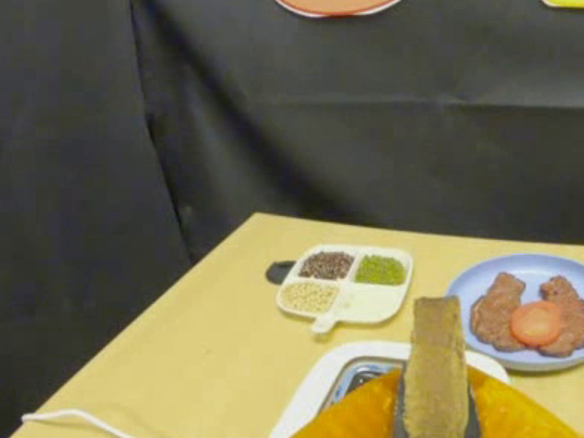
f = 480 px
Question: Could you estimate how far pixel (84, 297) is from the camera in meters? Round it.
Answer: 0.83

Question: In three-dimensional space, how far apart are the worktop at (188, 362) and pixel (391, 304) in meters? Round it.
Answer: 0.24

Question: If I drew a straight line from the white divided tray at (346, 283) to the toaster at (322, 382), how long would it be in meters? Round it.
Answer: 0.31

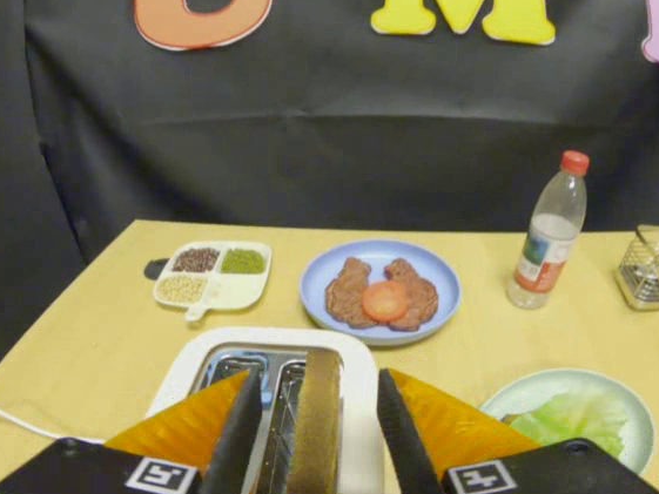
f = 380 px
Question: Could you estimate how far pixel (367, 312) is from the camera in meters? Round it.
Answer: 0.44

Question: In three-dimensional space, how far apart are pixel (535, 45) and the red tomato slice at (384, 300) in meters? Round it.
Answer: 0.60

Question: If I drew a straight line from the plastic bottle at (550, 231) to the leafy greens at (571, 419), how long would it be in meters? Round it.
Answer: 0.25

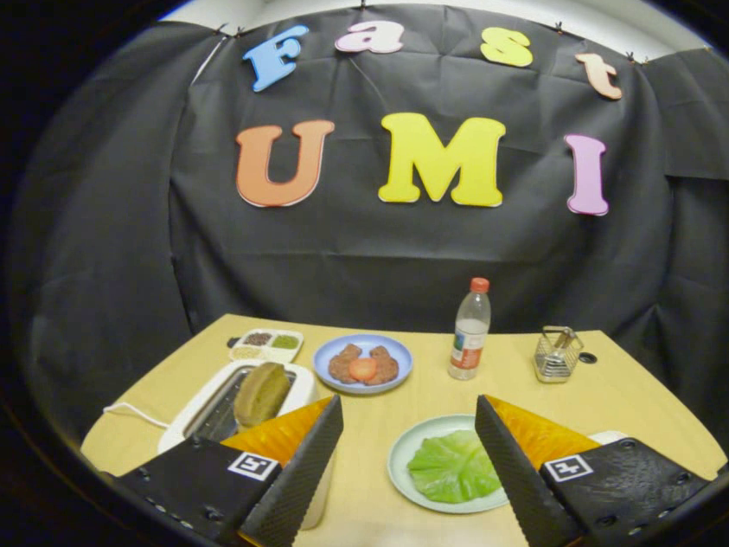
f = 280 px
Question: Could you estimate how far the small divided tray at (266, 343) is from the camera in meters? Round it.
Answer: 0.60

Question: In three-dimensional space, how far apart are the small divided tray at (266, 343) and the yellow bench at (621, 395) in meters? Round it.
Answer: 0.79

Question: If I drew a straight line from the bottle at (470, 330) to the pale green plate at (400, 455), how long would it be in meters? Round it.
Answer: 0.28

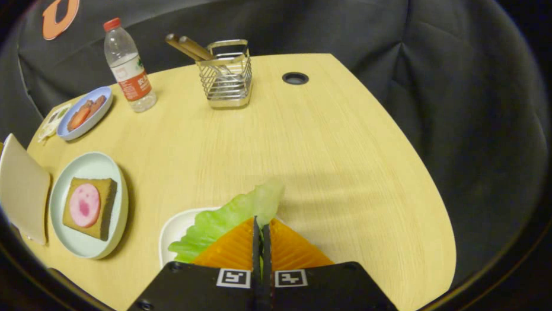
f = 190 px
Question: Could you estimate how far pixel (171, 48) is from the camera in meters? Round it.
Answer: 0.47

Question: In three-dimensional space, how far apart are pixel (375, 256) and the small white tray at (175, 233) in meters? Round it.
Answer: 0.22

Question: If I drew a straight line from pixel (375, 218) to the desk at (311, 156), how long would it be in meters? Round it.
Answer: 0.13

